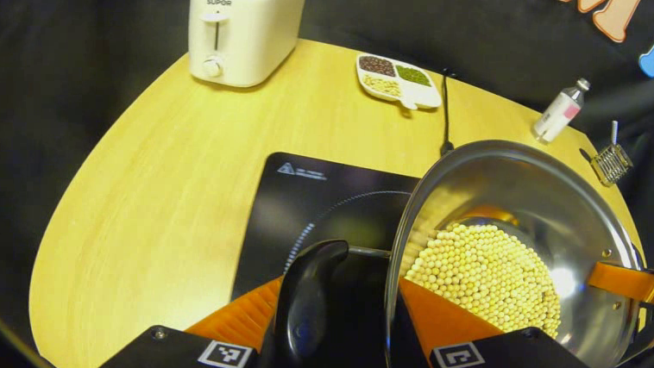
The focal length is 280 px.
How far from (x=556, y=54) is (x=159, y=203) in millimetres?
816

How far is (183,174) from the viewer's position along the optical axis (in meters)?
0.260

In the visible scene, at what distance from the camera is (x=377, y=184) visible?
23.9cm

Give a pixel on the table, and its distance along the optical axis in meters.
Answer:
(155, 209), 0.229 meters

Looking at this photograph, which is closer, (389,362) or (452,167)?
(389,362)

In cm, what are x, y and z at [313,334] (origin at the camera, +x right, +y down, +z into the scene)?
(-0.6, 6.2, 8.5)

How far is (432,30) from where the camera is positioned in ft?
1.561

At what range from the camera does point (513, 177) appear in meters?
0.179

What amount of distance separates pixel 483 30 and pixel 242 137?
55.0cm

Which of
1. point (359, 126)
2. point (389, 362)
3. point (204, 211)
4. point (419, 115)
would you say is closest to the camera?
point (389, 362)

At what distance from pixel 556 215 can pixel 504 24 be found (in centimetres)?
50.7

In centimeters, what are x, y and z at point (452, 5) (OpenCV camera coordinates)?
(25.3, -41.3, 41.0)

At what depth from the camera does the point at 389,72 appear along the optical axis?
0.451 meters

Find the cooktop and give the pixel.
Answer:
(318,199)

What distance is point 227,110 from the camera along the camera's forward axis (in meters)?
0.331

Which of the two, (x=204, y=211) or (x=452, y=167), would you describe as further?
(x=204, y=211)

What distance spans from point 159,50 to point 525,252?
0.723 metres

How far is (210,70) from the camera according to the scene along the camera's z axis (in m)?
0.316

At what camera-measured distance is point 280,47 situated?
0.367m
